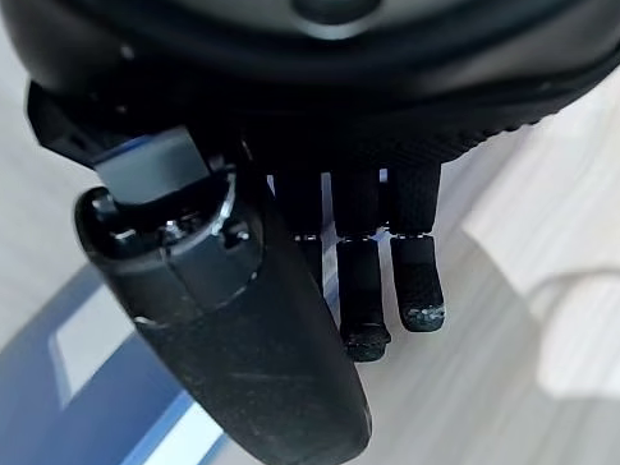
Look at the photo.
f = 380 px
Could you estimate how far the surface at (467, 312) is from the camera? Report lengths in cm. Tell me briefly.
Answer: Its depth is about 15.0 cm.
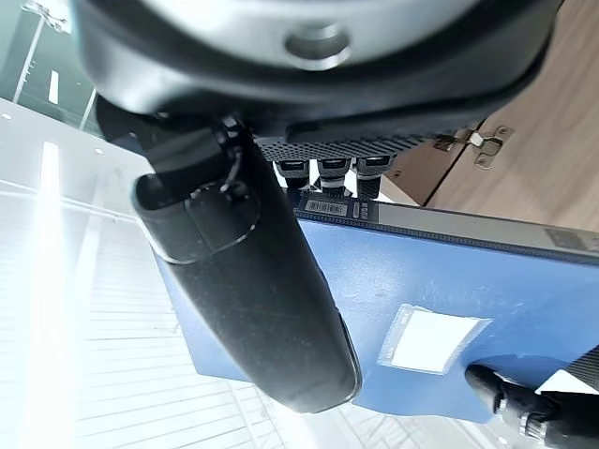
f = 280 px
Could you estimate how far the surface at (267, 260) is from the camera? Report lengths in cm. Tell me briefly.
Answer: Its depth is about 5.9 cm.
